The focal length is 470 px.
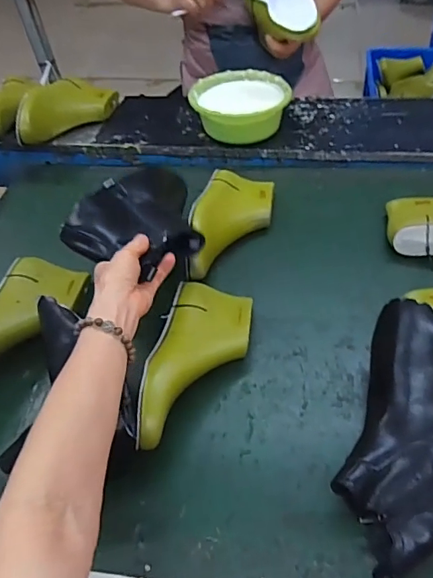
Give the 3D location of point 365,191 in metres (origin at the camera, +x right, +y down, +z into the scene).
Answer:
(0.272, -0.177, 0.847)

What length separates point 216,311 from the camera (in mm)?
647

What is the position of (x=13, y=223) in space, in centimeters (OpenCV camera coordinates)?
(-35.9, -11.3, 88.6)

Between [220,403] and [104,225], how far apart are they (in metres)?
0.28

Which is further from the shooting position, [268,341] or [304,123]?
[304,123]

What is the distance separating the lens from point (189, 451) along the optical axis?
0.56 m

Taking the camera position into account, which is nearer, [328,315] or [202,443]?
[202,443]

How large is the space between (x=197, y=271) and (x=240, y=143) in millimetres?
349

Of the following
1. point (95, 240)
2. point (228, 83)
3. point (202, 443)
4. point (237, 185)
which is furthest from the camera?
point (228, 83)

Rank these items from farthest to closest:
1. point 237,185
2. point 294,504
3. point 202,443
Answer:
point 237,185 → point 202,443 → point 294,504

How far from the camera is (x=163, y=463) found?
0.55 meters

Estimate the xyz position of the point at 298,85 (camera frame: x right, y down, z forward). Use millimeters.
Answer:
(201, -487, 1152)

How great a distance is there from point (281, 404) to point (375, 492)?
0.536ft

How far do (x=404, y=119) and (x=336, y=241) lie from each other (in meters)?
0.36

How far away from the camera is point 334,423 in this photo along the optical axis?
1.843 feet

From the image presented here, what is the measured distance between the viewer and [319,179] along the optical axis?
0.89 m

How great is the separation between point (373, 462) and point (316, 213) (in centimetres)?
48.4

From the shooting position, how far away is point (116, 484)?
53.6 cm

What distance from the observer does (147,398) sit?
534 millimetres

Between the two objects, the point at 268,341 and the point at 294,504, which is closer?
the point at 294,504

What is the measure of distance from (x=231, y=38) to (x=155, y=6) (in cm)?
16.6

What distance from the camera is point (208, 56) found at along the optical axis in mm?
1106

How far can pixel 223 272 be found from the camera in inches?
29.62
